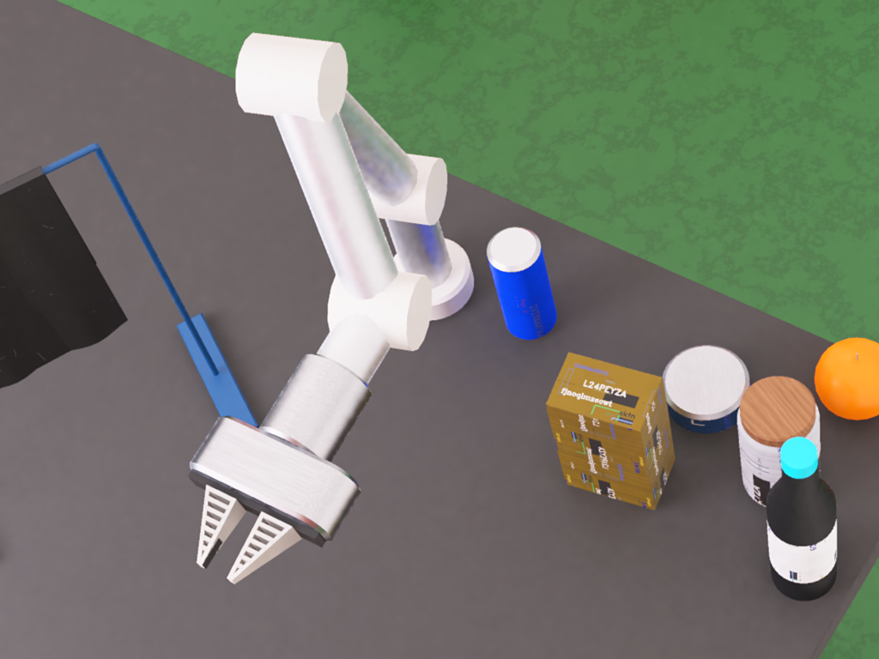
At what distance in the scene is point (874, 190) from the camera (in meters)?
2.729

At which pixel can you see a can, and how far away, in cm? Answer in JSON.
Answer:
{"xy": [705, 388], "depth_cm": 187.6}

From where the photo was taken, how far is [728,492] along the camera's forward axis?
185.2 centimetres

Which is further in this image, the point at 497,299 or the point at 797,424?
the point at 497,299

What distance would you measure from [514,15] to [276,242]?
1.038m

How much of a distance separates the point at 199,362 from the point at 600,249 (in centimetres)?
43.5

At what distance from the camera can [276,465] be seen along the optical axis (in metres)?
1.592

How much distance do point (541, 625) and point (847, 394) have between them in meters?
0.360

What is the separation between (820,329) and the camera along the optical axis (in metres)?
2.626

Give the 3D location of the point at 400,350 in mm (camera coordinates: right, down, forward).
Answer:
(-40, 22, 2003)

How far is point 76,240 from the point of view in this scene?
1760 mm

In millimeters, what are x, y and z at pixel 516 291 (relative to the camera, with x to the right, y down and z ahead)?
(75, -37, 1901)

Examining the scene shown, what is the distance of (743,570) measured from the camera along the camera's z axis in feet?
5.927

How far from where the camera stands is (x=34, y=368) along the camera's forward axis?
186.2 cm

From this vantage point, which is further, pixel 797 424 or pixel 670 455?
pixel 670 455

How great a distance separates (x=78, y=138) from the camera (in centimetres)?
223.5

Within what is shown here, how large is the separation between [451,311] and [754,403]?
1.271ft

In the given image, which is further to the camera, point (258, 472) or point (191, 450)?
point (191, 450)

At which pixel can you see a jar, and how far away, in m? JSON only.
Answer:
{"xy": [771, 426], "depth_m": 1.727}
